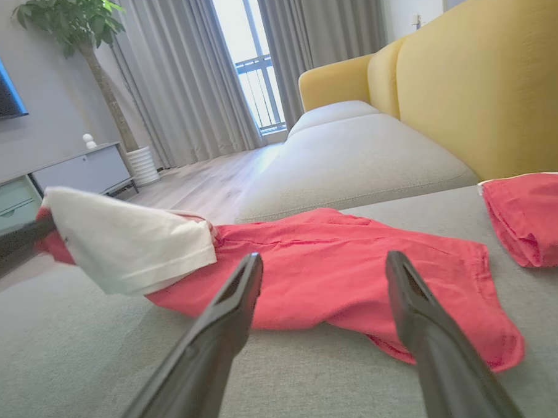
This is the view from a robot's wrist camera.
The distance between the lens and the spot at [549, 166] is 48 centimetres.
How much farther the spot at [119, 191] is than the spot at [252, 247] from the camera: 277 centimetres.
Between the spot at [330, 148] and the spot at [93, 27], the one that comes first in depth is the spot at [330, 148].
